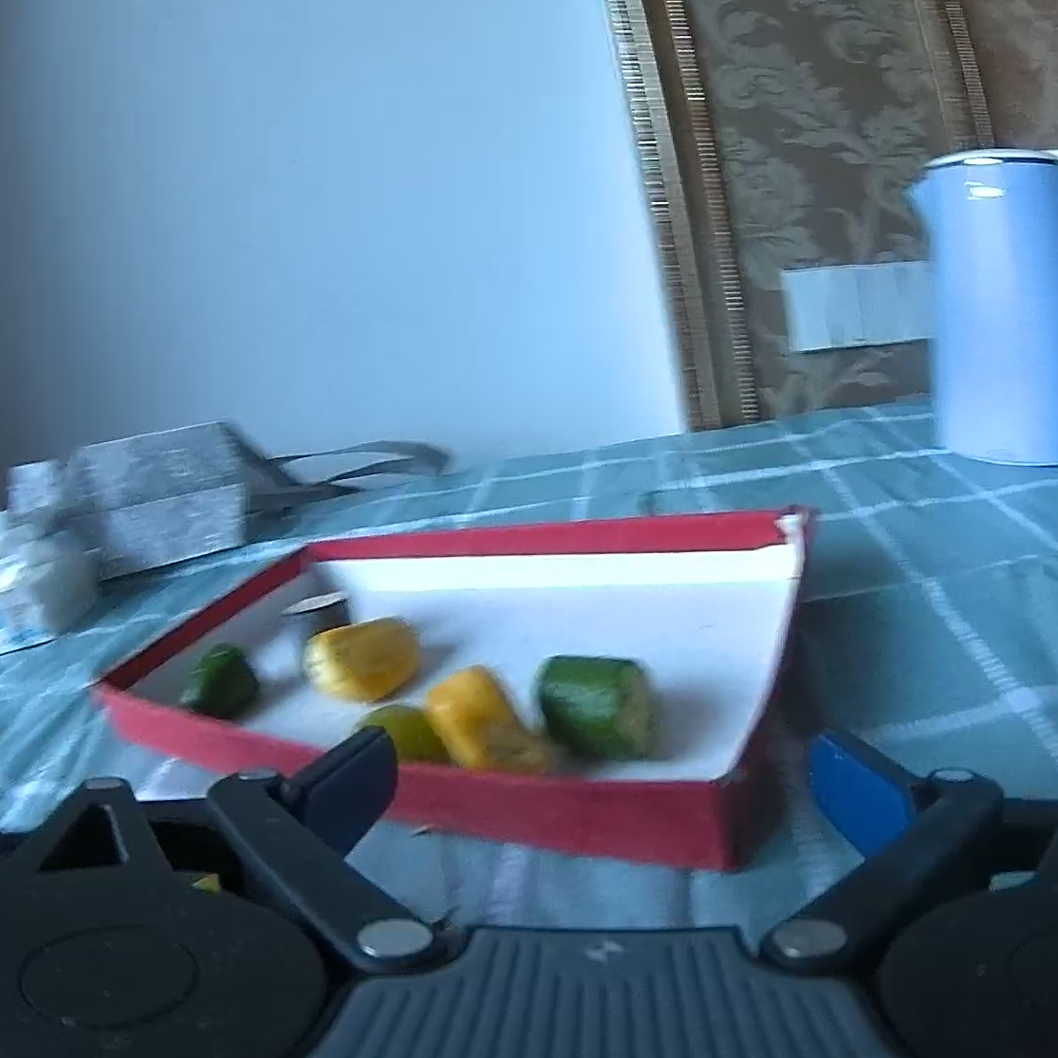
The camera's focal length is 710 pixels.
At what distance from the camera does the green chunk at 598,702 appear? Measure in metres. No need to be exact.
0.22
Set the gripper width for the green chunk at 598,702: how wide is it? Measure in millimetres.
38
